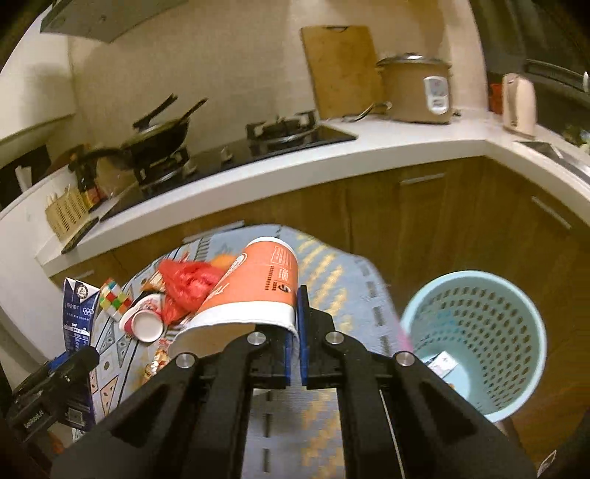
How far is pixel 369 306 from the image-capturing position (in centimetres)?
25.4

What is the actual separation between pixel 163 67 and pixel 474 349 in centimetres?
140.5

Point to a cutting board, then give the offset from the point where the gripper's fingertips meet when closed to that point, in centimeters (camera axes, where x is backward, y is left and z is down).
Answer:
(339, 70), offset (-62.4, -19.2, -75.7)

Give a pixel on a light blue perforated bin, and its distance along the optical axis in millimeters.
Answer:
[476, 331], 336 millimeters

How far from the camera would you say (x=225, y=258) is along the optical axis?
34.2cm

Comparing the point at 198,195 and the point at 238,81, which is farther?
the point at 238,81

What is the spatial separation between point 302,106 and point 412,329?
914 mm

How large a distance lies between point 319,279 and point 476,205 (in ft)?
2.05

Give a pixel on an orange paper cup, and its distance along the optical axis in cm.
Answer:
(258,287), 11.3 cm

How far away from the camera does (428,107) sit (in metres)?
0.53

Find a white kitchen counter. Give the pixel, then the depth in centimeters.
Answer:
(368, 147), 42.2 centimeters

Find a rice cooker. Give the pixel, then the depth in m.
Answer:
(417,88), 0.508 m

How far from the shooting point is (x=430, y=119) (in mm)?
557

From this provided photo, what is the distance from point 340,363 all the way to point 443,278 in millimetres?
358

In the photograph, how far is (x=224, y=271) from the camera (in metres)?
0.32

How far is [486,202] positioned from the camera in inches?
19.84

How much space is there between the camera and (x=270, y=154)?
47.9 cm

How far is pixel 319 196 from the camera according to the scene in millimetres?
470

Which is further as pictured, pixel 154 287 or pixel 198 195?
pixel 198 195

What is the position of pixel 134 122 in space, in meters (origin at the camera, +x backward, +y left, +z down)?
(-0.740, 0.729, -0.537)

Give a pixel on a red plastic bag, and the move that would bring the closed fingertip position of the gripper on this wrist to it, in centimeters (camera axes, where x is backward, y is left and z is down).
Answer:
(188, 284), offset (-13.7, 13.7, 2.1)

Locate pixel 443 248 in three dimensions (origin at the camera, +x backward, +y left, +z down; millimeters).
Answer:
(-637, -497, 30)

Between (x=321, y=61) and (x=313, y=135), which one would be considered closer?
(x=313, y=135)
